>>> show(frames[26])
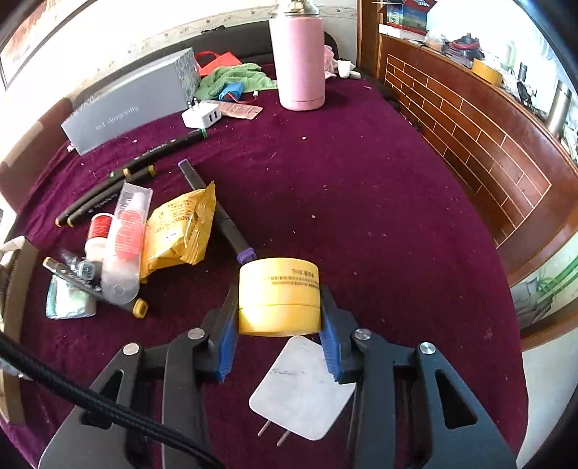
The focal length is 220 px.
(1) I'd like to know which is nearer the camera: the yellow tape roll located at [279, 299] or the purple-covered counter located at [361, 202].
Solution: yellow tape roll
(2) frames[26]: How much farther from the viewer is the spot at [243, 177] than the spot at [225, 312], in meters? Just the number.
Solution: 0.117
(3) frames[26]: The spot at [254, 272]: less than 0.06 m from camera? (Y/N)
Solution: N
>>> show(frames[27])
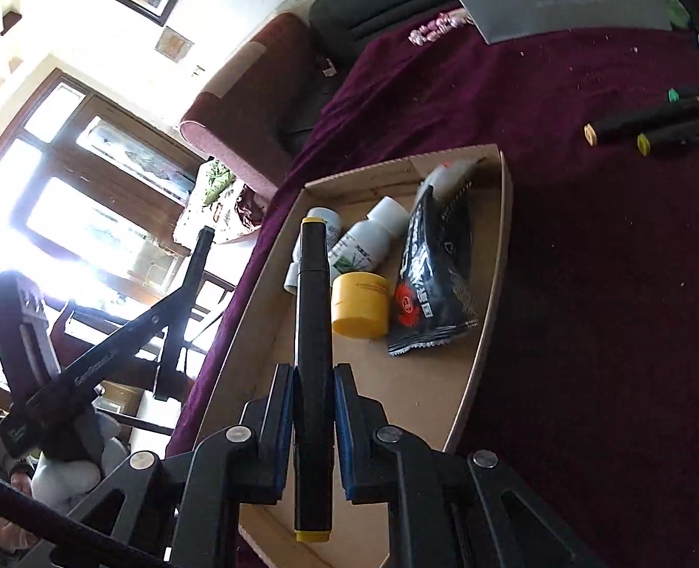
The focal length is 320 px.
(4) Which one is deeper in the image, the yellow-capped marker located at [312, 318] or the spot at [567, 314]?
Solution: spot at [567, 314]
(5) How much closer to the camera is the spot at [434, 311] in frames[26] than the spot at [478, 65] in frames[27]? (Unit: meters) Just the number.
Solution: 0.145
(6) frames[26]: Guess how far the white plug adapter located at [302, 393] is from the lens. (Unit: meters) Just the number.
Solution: 0.099
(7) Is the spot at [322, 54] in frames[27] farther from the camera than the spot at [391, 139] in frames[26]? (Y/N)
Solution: Y
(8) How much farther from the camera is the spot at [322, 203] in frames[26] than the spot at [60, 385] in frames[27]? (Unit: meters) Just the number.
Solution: 0.077
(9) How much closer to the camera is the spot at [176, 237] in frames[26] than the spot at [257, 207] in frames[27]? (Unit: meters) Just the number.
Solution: 1.360
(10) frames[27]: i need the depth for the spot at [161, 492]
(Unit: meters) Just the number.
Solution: 0.053
